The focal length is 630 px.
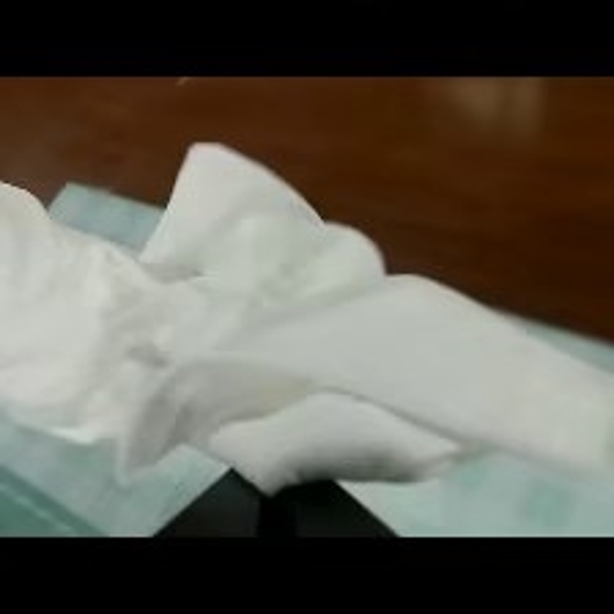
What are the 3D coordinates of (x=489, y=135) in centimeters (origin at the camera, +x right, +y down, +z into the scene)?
(23.2, -21.5, 65.7)

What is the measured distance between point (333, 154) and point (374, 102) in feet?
0.270

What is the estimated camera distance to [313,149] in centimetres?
72.0

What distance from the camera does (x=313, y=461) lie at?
0.168 metres

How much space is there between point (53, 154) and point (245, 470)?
799 millimetres

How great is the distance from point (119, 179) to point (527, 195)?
0.479 metres

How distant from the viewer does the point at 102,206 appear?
0.768 m

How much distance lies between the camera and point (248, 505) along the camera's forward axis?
0.148 m

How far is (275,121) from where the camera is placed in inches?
29.85

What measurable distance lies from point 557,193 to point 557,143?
2.33 inches

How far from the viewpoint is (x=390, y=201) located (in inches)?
25.91

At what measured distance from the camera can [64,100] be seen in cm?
90.2

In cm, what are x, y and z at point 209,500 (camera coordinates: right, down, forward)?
(-1.3, 3.8, 14.9)

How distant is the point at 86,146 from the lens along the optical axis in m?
0.843

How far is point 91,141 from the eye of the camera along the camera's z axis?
844mm

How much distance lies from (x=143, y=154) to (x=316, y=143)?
0.745 feet

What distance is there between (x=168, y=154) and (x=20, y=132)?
10.42 inches

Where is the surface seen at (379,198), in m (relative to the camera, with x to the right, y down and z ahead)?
(0.119, -0.151, 0.663)
